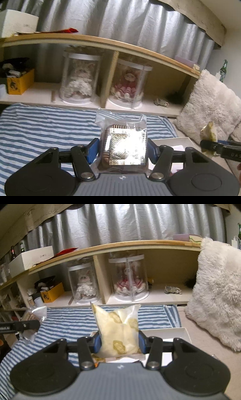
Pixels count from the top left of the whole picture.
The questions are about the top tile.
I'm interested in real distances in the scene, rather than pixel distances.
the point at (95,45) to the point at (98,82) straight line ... 21.1 cm
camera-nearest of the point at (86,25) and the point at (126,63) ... The point at (126,63)
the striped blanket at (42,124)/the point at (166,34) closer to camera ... The striped blanket at (42,124)
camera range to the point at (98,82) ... 56.9 cm
